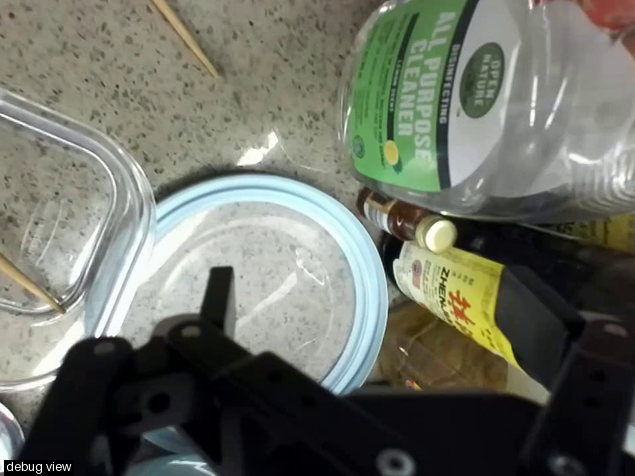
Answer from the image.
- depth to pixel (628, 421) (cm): 8.5
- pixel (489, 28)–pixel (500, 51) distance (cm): 1.2
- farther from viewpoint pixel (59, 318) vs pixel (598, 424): pixel (59, 318)
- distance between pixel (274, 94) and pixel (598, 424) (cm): 24.5
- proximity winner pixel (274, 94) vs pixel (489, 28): pixel (489, 28)
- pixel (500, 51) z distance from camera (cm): 20.2
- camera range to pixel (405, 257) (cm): 31.4
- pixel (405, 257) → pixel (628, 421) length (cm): 23.0
